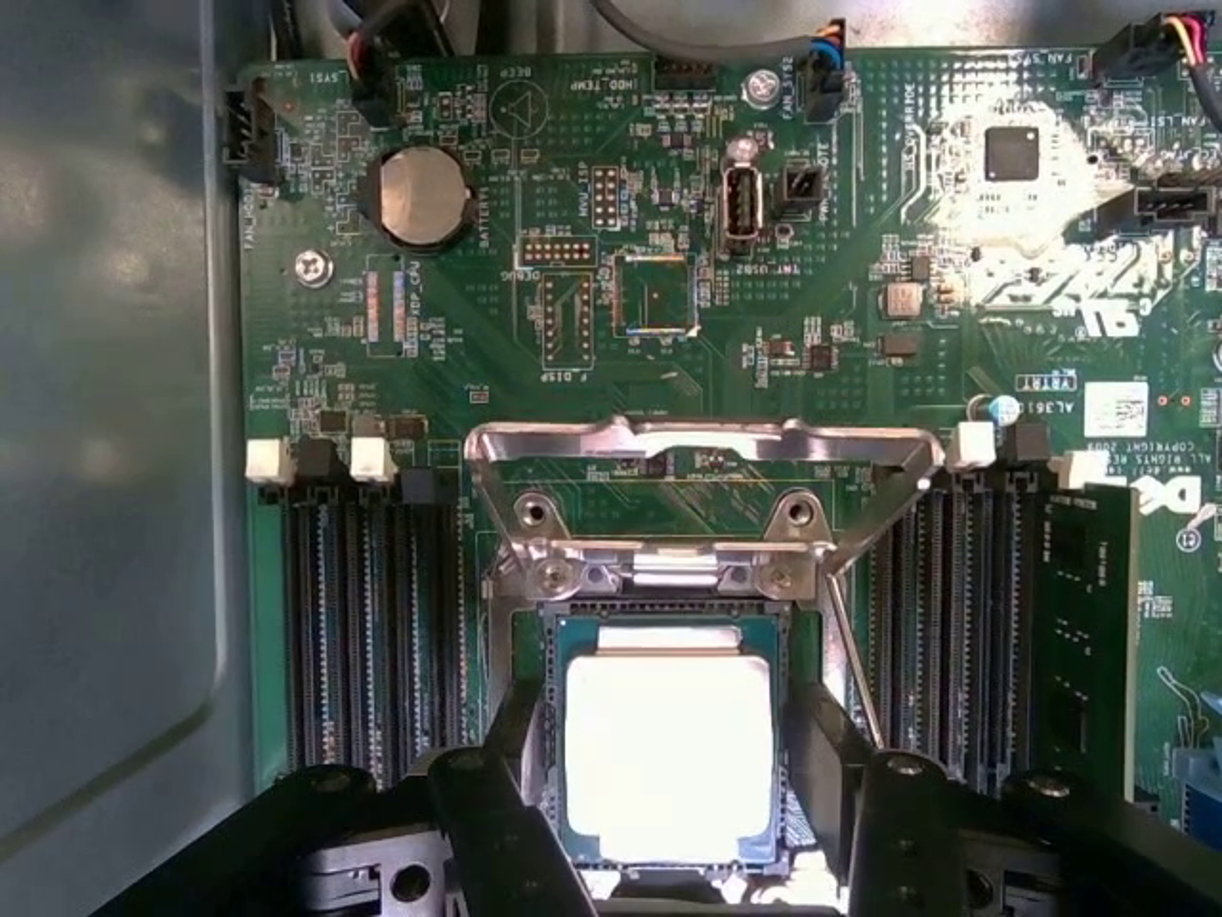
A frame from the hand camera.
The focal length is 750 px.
camera to the metal load plate distance pls
Use millimetres. Digits only.
Answer:
160
Determine the distance from the memory stick near (1089, 633) to the cpu near (669, 755). Use millimetres. Digits only.
Answer:
83
What's the 3D distance the coin battery near (422, 197) to the motherboard near (650, 287) (millimetres)? Digits only.
Answer:
50
How far should the jaws open to grab the coin battery (millimetres)? Digits only.
Answer:
24
Give me the range from the camera to the memory stick. Use millimetres. Digits only.
Answer:
137
